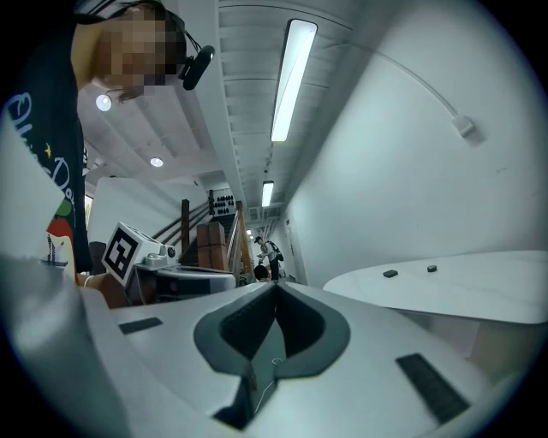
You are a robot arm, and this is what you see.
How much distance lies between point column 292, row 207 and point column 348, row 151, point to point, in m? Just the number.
2.208
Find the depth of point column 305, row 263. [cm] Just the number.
285.7
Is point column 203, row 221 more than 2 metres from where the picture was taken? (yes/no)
Yes
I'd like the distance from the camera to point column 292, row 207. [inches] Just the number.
128.5
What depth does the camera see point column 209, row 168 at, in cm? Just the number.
481.4
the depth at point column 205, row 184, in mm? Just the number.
5612
